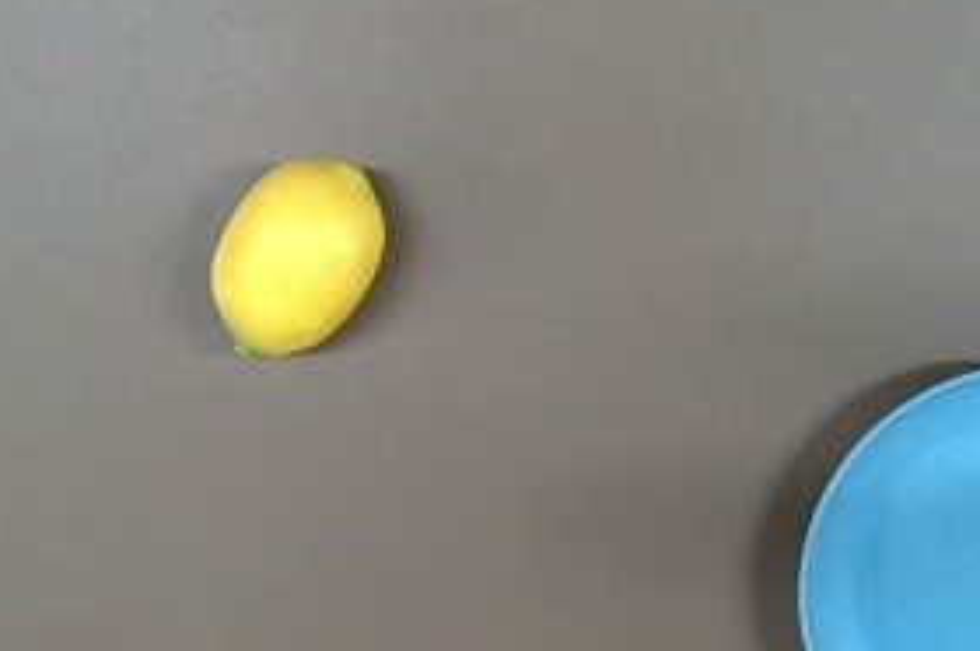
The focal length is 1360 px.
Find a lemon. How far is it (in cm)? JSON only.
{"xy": [302, 239], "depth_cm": 53.1}
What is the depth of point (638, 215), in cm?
58.8
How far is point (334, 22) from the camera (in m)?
0.58
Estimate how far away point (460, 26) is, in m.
0.58
